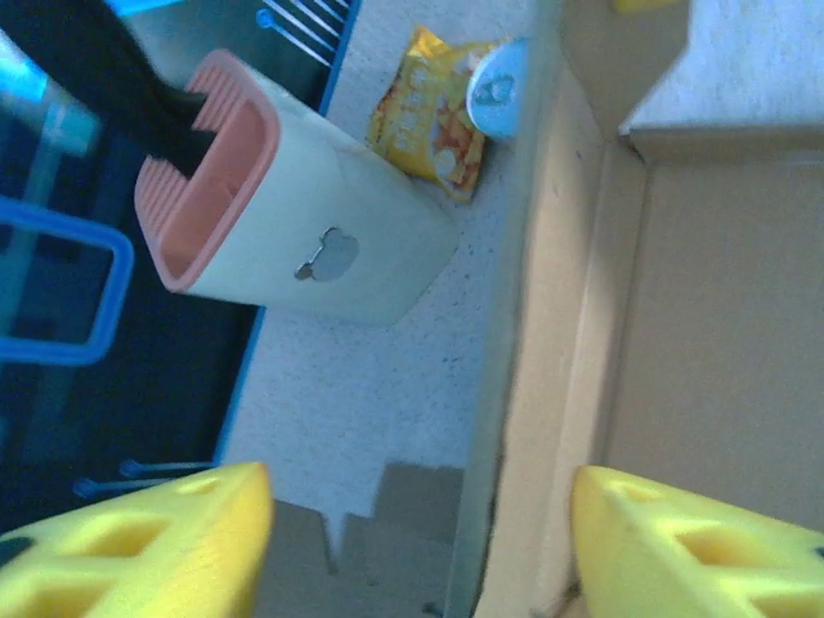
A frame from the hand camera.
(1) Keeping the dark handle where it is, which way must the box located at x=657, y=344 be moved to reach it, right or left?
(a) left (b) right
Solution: a
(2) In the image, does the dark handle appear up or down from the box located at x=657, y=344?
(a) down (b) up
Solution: b
